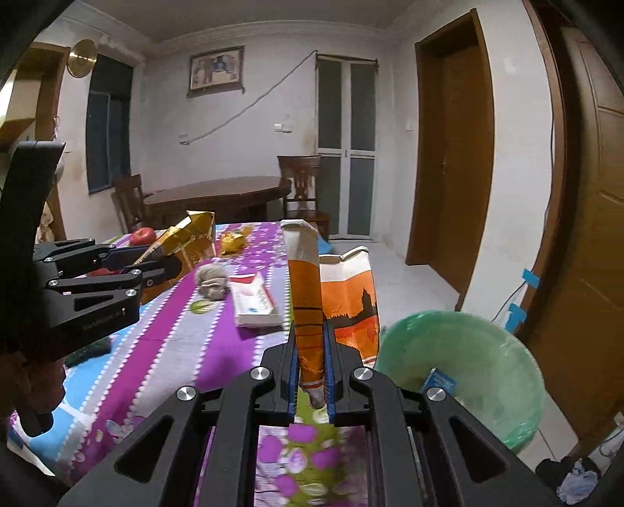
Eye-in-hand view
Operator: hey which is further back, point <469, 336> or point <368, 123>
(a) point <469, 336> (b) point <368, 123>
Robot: b
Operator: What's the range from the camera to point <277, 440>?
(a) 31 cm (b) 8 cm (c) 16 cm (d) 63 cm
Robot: c
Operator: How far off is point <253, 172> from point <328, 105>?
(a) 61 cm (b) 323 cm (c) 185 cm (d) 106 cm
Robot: d
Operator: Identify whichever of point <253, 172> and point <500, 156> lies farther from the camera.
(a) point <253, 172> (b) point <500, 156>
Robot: a
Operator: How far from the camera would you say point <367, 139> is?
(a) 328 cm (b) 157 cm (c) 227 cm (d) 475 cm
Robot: c
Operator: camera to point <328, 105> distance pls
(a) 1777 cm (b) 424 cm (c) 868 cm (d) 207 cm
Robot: d
